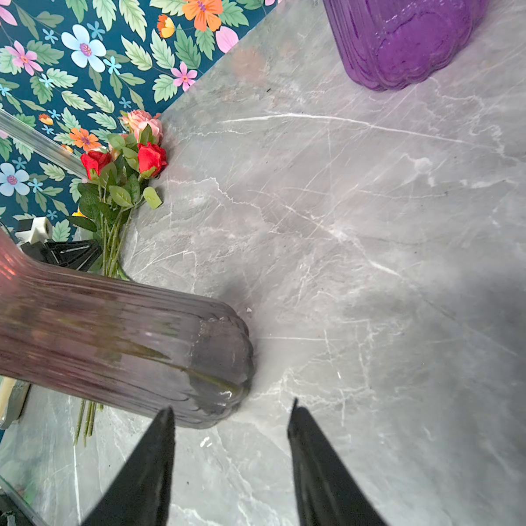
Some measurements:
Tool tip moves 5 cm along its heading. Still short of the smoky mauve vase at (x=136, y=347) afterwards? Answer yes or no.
Yes.
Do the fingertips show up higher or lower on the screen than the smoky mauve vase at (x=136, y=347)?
Lower.
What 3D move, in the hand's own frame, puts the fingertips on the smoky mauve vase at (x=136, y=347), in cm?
5.8 to the left, 4.7 down, 8.4 forward
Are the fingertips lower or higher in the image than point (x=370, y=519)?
Higher.
